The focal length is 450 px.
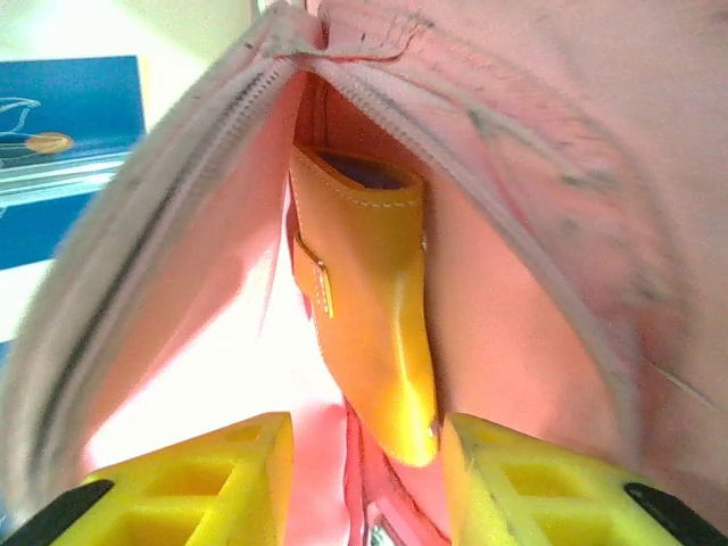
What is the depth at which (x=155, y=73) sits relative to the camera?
587mm

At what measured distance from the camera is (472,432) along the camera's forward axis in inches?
3.16

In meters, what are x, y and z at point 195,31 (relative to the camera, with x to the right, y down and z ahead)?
(-0.202, -0.293, 0.537)

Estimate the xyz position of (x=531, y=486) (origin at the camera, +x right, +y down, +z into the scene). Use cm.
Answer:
(2.8, 3.5, 7.3)

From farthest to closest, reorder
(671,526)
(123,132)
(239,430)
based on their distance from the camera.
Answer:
(123,132) > (239,430) > (671,526)

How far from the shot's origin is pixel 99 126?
661mm

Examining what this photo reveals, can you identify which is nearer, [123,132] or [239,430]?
[239,430]

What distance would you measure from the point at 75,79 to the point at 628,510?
68.4cm

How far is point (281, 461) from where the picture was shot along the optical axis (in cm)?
8.2

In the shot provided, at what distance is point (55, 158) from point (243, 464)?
0.81 m

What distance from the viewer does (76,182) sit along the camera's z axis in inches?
28.84

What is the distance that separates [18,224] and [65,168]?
0.369 ft

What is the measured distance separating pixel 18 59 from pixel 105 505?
24.31 inches

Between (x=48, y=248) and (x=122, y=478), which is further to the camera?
(x=48, y=248)

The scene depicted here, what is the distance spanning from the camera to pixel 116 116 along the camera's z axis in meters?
0.65

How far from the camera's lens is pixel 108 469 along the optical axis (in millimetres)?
68

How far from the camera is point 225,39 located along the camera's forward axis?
0.57 metres

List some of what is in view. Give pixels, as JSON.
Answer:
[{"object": "orange leather pouch", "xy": [364, 296]}, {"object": "bag", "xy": [535, 137]}]
